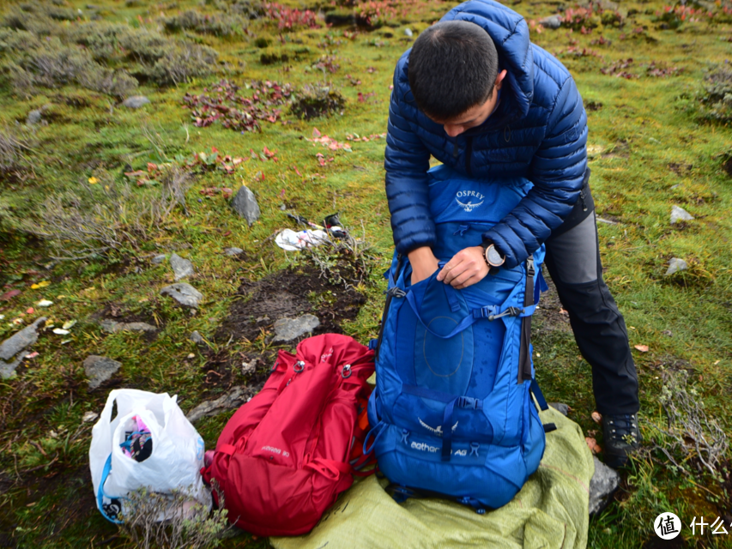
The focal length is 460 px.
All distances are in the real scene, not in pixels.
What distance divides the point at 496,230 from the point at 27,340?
11.7ft

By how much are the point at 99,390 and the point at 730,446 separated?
411 cm

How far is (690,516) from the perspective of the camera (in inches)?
97.9

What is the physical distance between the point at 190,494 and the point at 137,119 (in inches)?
271

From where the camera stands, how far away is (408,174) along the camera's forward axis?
2442 mm

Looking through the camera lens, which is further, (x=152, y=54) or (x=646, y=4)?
(x=646, y=4)

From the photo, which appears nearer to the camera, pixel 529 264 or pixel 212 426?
pixel 529 264

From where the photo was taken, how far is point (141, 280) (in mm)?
4105

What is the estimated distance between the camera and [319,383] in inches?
102

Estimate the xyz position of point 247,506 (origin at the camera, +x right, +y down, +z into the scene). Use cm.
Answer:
(-58, 114, 221)

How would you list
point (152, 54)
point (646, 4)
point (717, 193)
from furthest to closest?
point (646, 4) > point (152, 54) > point (717, 193)

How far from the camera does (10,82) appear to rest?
27.3 ft

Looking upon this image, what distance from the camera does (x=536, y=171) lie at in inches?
87.4

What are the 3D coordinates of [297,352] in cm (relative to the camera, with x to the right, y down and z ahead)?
(-44, 50, 290)

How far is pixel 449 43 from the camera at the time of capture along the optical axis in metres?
1.62

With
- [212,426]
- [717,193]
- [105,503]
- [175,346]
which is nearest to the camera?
[105,503]

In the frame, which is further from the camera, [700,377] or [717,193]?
[717,193]

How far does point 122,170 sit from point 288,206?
93.4 inches

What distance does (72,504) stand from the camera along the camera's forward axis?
95.5 inches

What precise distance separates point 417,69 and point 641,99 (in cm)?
817

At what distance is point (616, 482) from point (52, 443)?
10.9ft

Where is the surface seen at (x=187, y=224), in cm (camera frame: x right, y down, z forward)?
(-195, -55, 487)

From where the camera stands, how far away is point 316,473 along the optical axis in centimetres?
230
